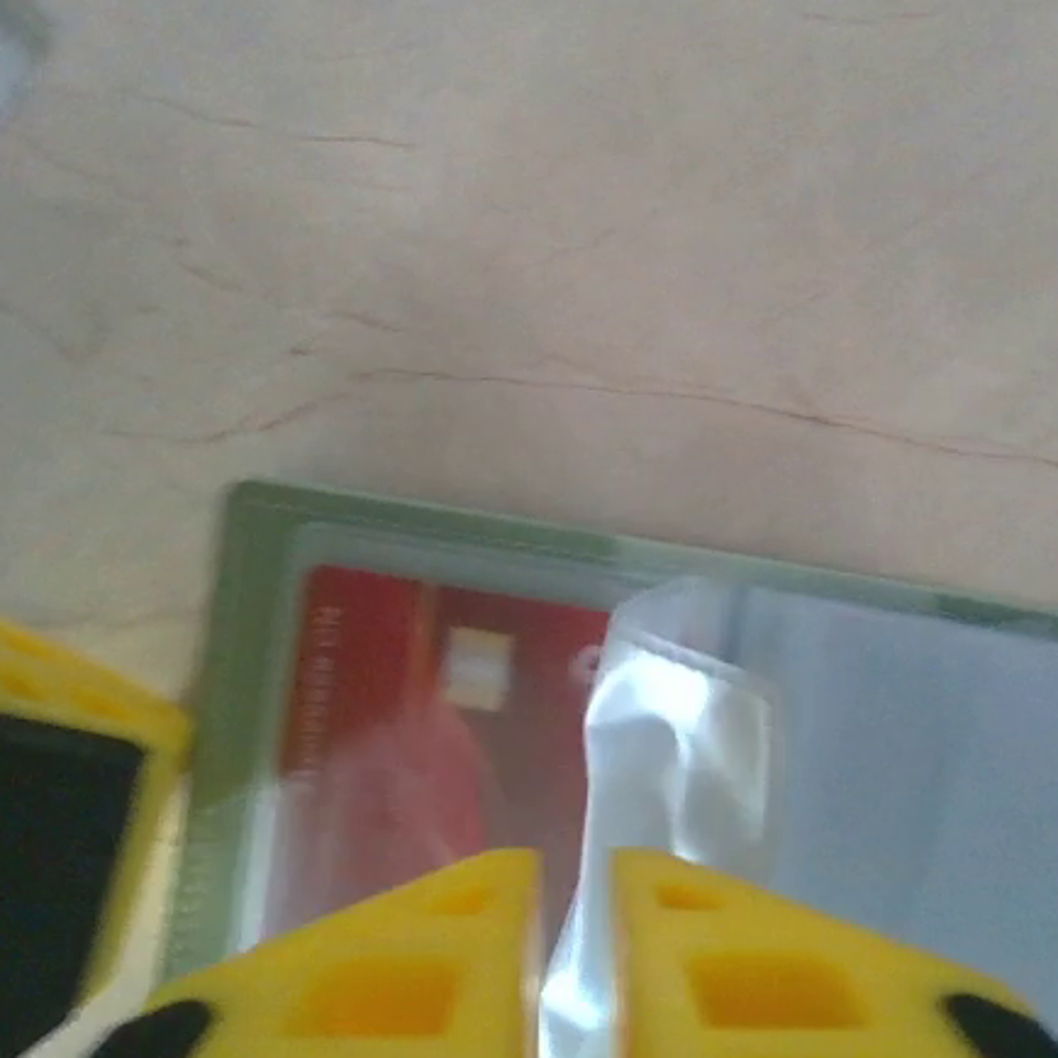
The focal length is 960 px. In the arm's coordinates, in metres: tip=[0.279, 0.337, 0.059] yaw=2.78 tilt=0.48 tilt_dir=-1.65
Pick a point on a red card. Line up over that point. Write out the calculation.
Red card: pixel (435, 710)
Going straight down, the gripper lands at: (612, 793)
Error right in the image ≈ -0.026 m
Error up in the image ≈ 0.010 m
Image right, in the arm's axes = (cos(yaw), sin(yaw)) = (cos(2.78), sin(2.78)) = (-0.935, 0.354)
Image up, in the arm's axes = (-sin(yaw), cos(yaw)) = (-0.354, -0.935)
Move = error right × image right + error up × image up = -0.026 × (-0.935, 0.354) + 0.010 × (-0.354, -0.935) = (0.021, -0.019) m
New position = tip + move = (0.279, 0.337) + (0.021, -0.019) = (0.300, 0.318) m
Length of the move = √(0.021² + (-0.019)²) = 0.028 m
Already lined up (within 0.02 m)? 0.028 ≥ 0.02, so no
